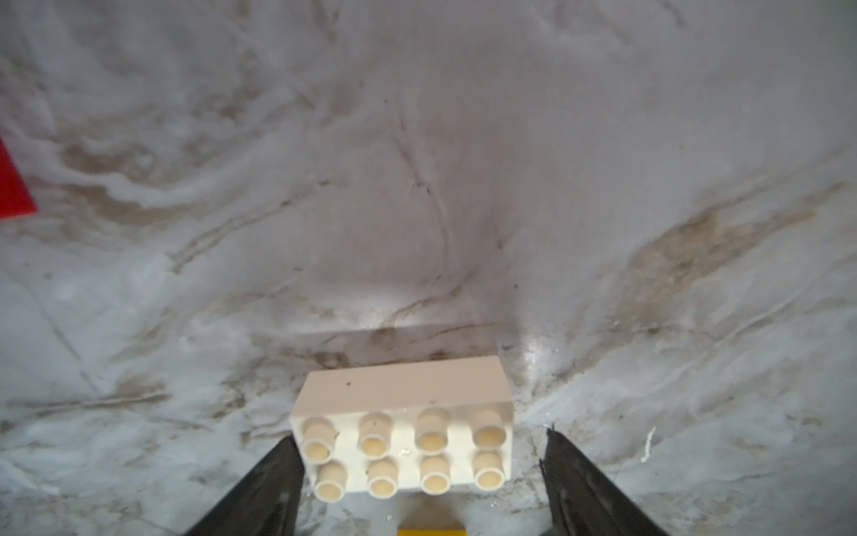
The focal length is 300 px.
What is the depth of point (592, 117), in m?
0.075
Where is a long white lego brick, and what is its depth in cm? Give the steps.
Pixel: (406, 425)
Opposite edges: (296, 439), (512, 421)
Apparent size = √((512 - 296)² + (439 - 421)²) = 217 px
Actual size ≈ 6.1 cm
Distance from the camera = focal length · actual size / apparent size = 300 · 6.1 / 217 = 8.4 cm
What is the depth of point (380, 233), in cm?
8.5
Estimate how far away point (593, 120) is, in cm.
7.5
